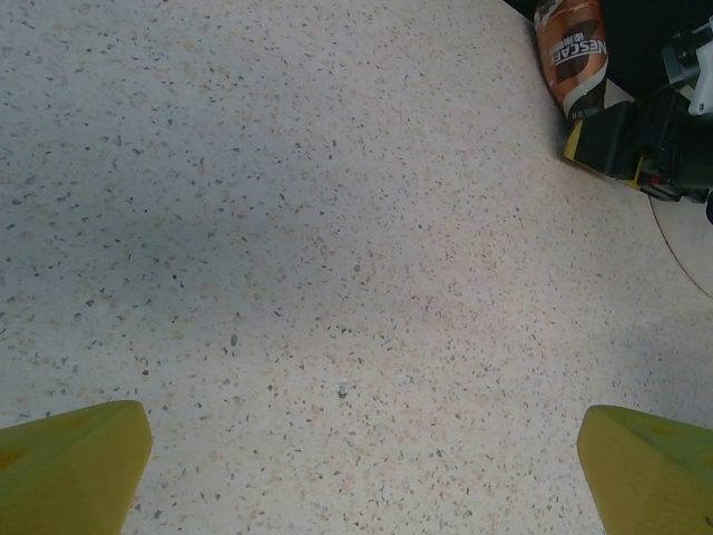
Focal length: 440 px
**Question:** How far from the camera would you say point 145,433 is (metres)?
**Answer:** Estimated at 0.094 metres.

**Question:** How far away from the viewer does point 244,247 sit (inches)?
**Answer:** Around 9.0 inches.

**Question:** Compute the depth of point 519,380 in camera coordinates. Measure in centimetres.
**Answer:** Somewhere near 30.1 centimetres.

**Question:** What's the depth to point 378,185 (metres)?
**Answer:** Maybe 0.287 metres.

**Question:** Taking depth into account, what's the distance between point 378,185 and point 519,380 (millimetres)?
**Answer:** Somewhere around 166 millimetres.

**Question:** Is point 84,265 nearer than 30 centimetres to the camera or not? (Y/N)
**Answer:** Y.

